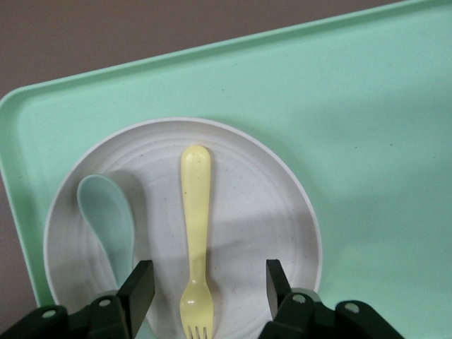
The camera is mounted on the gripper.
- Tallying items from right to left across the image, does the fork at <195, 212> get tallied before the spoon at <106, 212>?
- Yes
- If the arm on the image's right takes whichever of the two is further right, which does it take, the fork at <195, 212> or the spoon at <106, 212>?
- The fork
